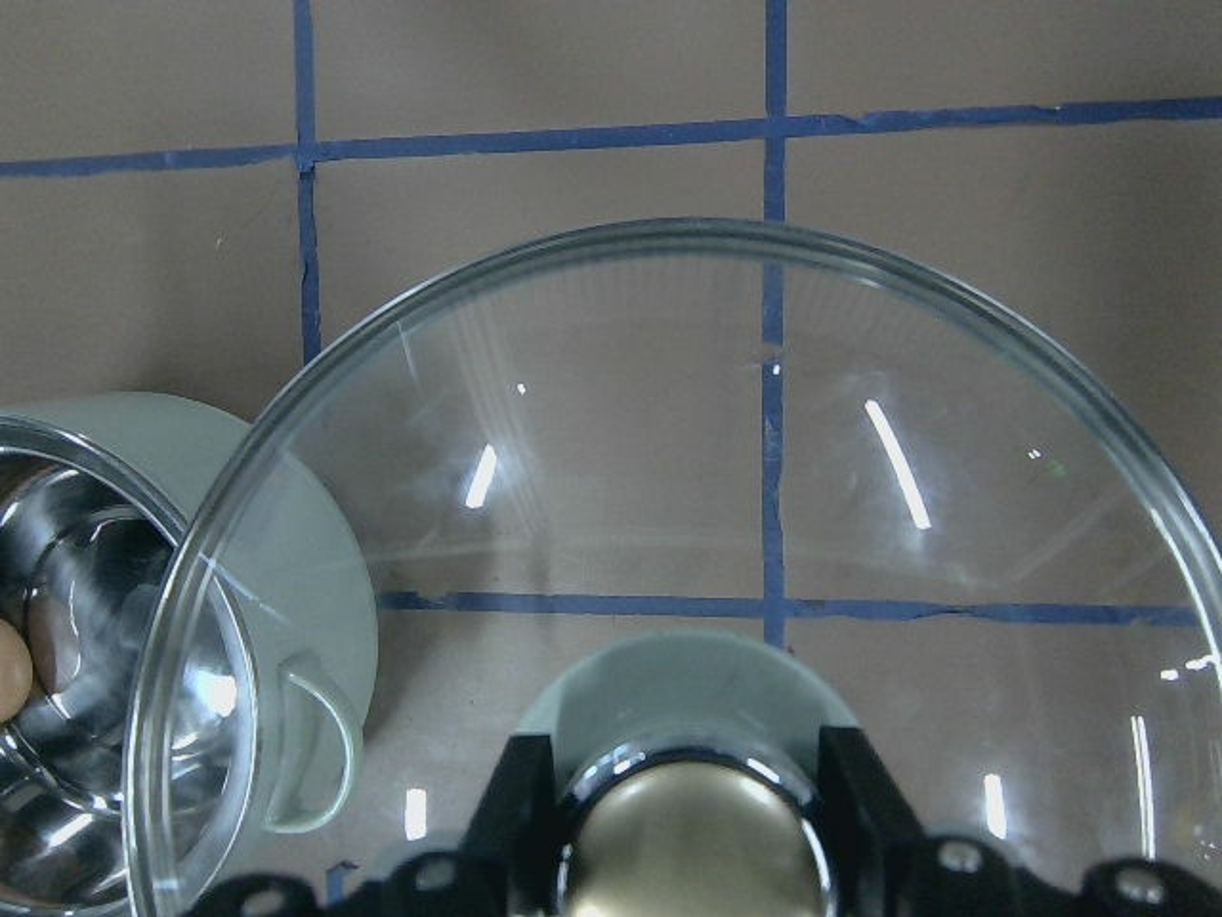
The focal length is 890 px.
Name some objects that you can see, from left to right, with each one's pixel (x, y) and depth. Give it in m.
1. brown egg: [16, 663]; 0.445 m
2. metal bowl: [98, 495]; 0.444 m
3. white pot: [98, 493]; 0.444 m

